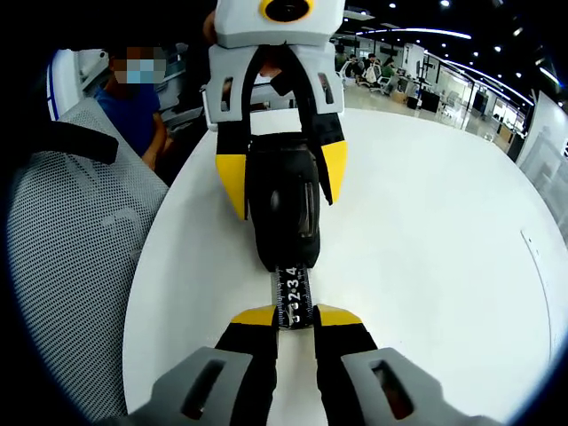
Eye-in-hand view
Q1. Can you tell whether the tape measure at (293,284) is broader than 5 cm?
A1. nope

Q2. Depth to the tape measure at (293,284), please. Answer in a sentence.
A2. The camera sees the tape measure at (293,284) at a depth of 0.126 m.

